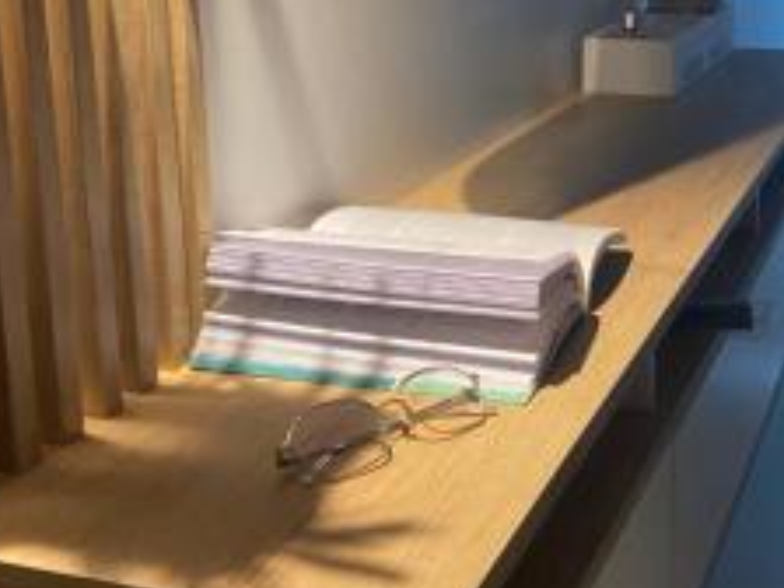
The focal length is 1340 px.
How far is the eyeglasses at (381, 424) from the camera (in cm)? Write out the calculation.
Endpoints: (274, 468), (487, 397)
True size ≈ 16.4 cm
Apparent size = √((487 − 274)² + (468 − 397)²) = 225 px
Depth = focal length × true size ÷ apparent size = 1340 × 16.4 ÷ 225 = 97.7 cm
